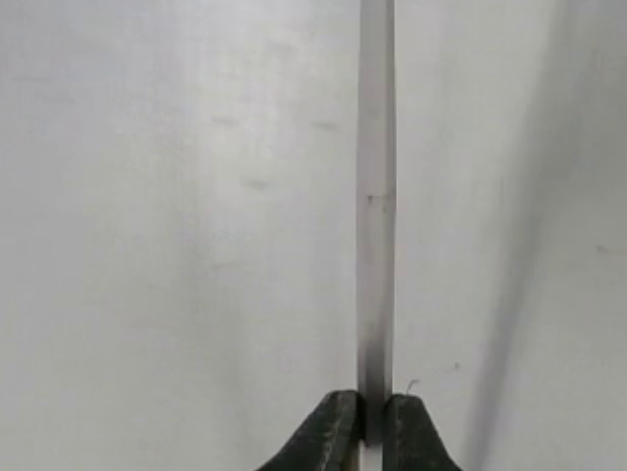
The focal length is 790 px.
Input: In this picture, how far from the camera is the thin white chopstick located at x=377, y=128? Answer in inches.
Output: 8.5 in
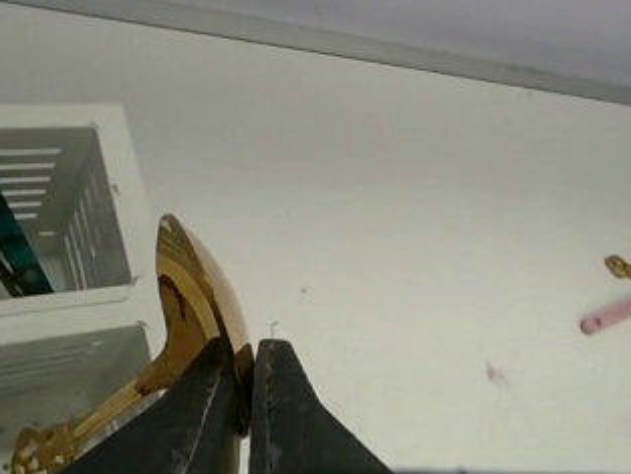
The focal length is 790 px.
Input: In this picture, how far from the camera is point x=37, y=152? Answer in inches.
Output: 13.1 in
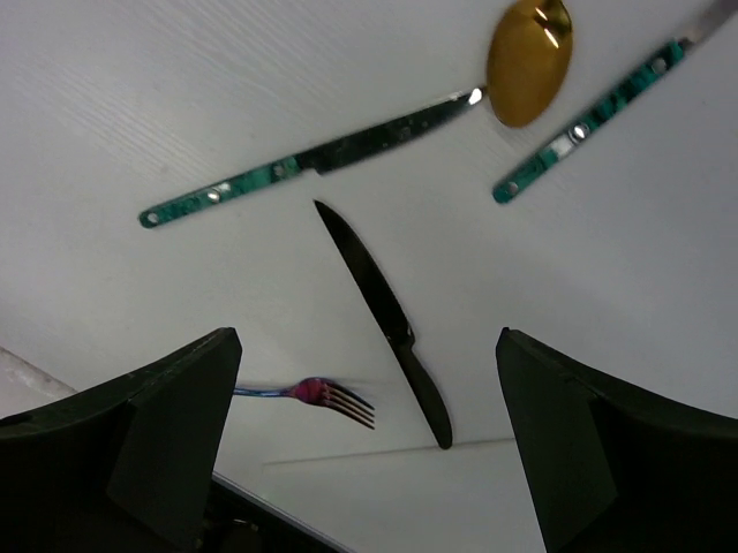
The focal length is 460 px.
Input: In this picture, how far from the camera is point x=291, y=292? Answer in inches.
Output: 12.3 in
